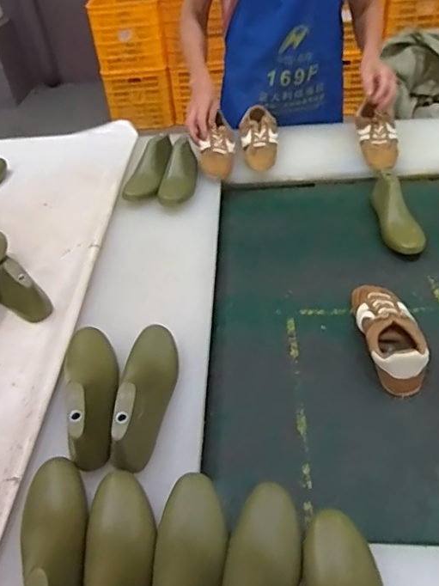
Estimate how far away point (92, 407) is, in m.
0.679
